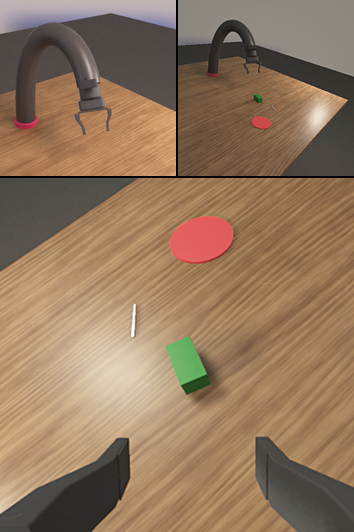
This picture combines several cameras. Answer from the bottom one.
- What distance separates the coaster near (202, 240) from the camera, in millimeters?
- ~396 millimeters
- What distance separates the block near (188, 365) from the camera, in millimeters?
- ~274 millimeters
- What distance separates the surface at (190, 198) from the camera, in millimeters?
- ~455 millimeters
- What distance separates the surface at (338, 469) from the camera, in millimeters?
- ~230 millimeters
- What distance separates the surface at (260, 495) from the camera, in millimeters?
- ~235 millimeters
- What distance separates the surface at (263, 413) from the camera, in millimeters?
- ~267 millimeters
